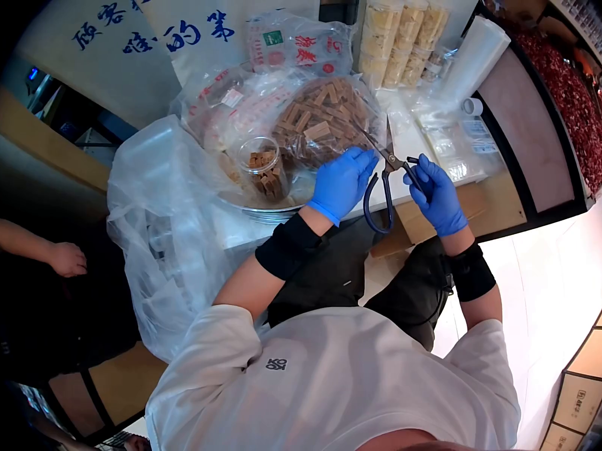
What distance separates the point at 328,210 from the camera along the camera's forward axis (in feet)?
1.12

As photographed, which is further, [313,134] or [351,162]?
[313,134]

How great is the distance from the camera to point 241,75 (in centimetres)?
53.2

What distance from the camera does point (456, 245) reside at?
340 mm

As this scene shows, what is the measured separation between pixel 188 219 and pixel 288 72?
461 mm

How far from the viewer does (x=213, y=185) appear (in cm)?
41.3

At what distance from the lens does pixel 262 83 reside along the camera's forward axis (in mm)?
540

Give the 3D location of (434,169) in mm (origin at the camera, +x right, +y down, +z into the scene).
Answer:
(210, -89, 313)

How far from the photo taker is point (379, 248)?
995 mm

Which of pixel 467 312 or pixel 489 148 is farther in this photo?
pixel 489 148

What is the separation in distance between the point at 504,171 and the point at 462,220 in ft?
1.23

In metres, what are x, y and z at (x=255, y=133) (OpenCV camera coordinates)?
(-0.111, -0.215, 0.508)

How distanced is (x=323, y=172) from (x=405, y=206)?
1.124 ft

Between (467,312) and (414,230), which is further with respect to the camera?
(414,230)

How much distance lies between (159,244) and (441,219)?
63.2 cm

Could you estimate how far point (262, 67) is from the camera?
1.692ft

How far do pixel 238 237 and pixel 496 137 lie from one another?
764 mm

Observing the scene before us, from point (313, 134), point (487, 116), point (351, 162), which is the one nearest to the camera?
point (351, 162)

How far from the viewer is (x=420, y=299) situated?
0.49 metres

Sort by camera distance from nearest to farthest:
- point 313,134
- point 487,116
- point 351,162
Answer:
point 351,162 → point 313,134 → point 487,116

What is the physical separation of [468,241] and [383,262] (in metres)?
0.69

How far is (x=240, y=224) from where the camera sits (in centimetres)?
48.1

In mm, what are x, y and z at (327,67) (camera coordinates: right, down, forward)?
(60, -415, 502)
